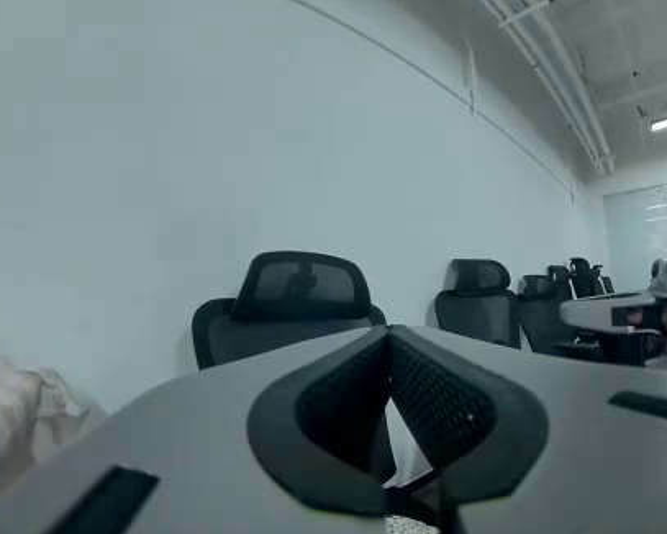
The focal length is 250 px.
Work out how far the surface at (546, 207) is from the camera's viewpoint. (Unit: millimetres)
1683mm or so.
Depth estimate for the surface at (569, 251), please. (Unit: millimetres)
1979mm or so.
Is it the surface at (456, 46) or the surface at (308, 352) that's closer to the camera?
The closer one is the surface at (308, 352).
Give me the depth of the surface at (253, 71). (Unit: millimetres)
Estimated at 656mm.
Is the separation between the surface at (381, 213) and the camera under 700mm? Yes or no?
No
